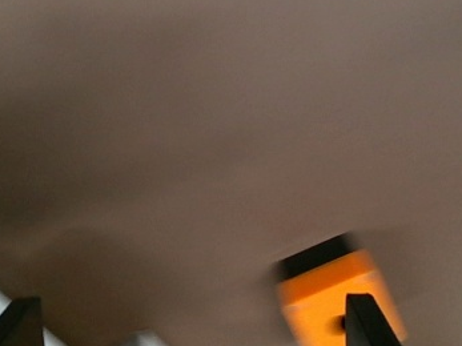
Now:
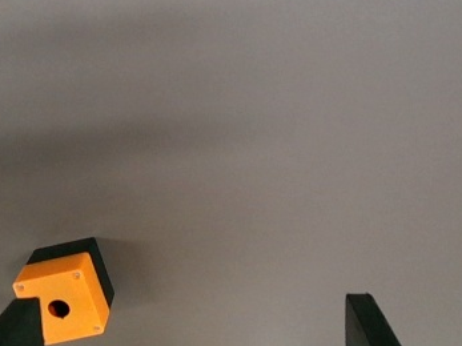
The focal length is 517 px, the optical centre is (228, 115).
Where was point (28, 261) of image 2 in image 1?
[287, 275]
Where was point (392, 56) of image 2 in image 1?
out of view
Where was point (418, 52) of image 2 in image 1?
out of view
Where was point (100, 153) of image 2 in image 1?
[349, 130]
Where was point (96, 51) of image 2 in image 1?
[335, 5]
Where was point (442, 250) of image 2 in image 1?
out of view
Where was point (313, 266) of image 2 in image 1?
out of view
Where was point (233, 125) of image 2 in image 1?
out of view
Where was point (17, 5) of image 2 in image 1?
out of view
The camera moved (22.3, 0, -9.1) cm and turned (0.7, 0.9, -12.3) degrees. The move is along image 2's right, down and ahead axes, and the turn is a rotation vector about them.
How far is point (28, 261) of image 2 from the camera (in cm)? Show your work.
In image 1: (287, 275)
Lens distortion: small
Without the rotation = (287, 275) rotated by (-0.7, -0.9, 12.3) degrees = (243, 290)
Shift in x = 243 - 28 = 215 px
Pixels from centre = 243 - 228 = 15 px
Depth = (focal length · move right - pixels from centre · move ahead) / shift = (517 · 22.3 - 15 · (-9.1)) / 215 = (11529.1 - (-136.5)) / 215 = 11665.6 / 215 = 54.3 cm
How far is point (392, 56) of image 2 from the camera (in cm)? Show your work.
In image 1: out of view, so can't triangulate
Estimated depth ≈ 51.0 cm
